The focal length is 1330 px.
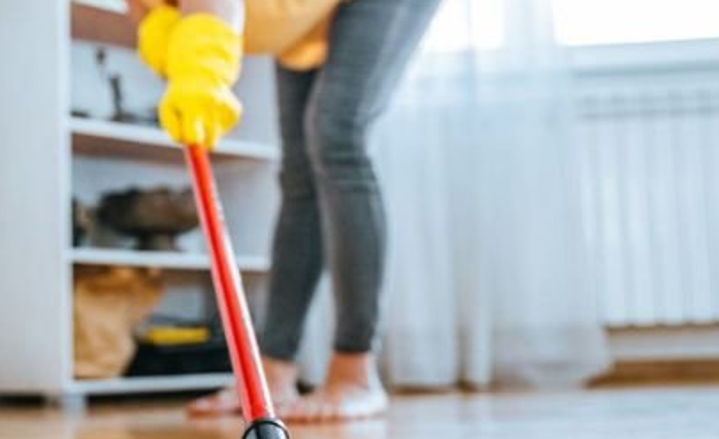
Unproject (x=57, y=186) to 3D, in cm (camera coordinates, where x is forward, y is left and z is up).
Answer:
(241, 56, 6)

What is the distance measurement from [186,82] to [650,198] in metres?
1.87

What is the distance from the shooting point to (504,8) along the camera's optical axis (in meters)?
2.87

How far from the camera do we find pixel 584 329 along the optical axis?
278cm

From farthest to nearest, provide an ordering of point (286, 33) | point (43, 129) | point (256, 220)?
point (256, 220) → point (43, 129) → point (286, 33)

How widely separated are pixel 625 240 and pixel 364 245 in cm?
125

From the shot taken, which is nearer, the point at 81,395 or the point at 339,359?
the point at 339,359

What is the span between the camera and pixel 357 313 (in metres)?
1.82

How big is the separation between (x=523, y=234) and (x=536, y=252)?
46mm

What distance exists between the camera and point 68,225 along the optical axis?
95.3 inches

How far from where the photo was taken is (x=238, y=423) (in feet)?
5.42

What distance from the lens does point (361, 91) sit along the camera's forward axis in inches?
71.8

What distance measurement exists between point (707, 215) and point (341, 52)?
1.34m

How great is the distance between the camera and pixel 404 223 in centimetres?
283

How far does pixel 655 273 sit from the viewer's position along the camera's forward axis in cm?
291

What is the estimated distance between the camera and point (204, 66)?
1254 mm

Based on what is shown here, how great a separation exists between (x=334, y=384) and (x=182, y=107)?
0.70 meters

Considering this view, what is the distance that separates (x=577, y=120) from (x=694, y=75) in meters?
0.29

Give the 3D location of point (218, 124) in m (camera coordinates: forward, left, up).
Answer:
(1.24, 0.13, 0.09)

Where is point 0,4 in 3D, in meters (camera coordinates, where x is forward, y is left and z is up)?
(2.50, 0.69, 0.41)

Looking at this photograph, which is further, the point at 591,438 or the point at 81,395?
the point at 81,395

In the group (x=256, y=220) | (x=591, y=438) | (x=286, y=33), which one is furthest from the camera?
(x=256, y=220)

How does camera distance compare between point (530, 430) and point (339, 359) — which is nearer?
point (530, 430)
